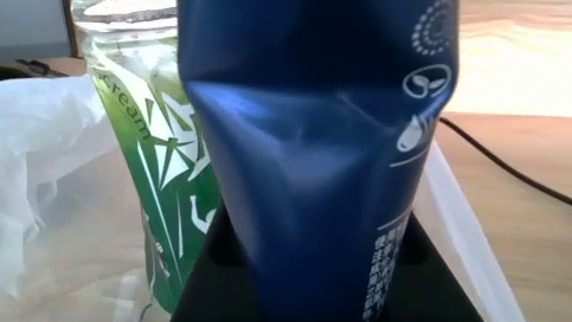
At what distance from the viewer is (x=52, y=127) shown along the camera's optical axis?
7.46 inches

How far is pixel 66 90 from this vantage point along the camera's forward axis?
20.4 centimetres

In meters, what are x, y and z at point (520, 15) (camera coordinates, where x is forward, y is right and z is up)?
(0.410, 0.244, 0.151)

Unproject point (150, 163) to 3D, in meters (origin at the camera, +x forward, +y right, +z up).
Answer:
(0.173, -0.060, -0.001)

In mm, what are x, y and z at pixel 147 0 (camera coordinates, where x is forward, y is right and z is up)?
(140, -50, 58)

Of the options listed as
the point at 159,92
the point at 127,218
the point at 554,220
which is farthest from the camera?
the point at 554,220

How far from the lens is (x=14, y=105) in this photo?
173 millimetres

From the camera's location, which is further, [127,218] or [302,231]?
[127,218]

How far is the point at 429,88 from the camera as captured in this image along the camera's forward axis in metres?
0.05

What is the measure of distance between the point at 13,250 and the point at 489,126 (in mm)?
446

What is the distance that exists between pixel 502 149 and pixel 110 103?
36.8 centimetres

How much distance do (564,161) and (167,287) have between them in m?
0.36

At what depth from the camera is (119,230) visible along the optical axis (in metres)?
0.24

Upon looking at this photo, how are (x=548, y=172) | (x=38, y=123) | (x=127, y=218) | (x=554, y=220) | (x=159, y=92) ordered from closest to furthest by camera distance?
(x=159, y=92)
(x=38, y=123)
(x=127, y=218)
(x=554, y=220)
(x=548, y=172)

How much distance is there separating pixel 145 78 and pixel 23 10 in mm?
401

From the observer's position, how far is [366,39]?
0.04 m

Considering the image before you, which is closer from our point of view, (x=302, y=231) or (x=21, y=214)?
(x=302, y=231)

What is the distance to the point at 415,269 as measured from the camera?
7.9cm

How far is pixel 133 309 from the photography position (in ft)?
0.74

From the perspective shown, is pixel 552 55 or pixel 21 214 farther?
pixel 552 55

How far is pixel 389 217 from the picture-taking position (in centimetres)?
5.7

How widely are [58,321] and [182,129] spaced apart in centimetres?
14.8

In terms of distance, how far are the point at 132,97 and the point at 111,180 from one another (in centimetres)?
9.5
